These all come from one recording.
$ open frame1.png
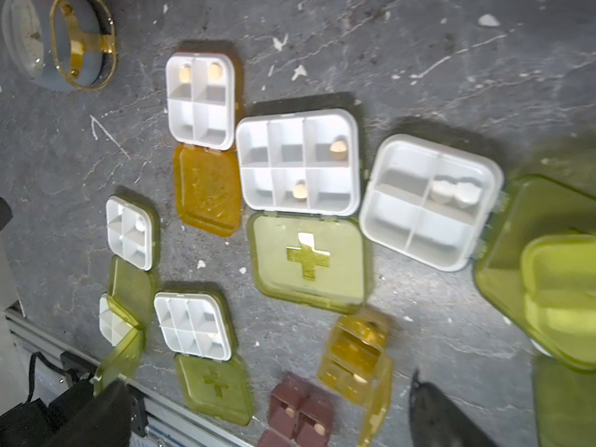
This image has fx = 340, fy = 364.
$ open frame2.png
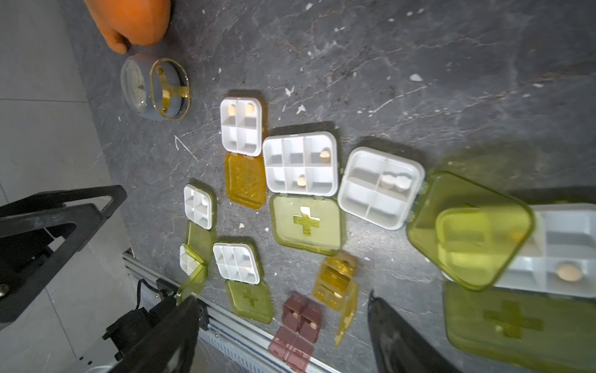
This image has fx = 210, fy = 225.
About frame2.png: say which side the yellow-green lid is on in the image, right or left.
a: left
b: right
b
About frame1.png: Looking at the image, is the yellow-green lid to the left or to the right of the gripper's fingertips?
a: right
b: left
a
